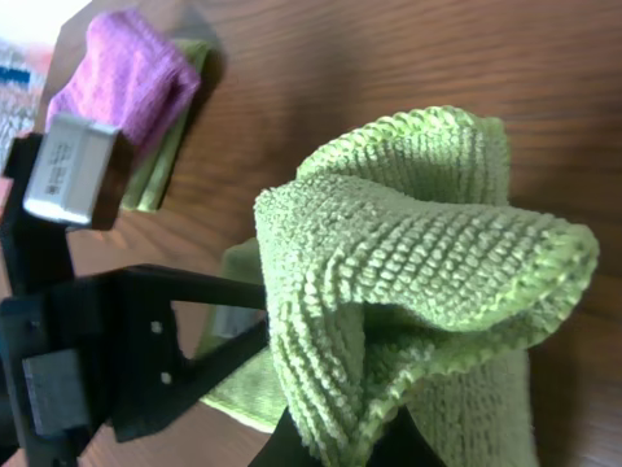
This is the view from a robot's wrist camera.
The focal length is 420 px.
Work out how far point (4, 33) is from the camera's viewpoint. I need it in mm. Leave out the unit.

854

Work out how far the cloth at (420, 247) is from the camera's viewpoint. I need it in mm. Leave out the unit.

69

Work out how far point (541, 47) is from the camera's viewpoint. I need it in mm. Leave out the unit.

158

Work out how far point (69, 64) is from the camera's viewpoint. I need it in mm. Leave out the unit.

681

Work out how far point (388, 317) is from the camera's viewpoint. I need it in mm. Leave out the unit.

79

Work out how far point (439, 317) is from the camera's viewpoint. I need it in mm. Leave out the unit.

69

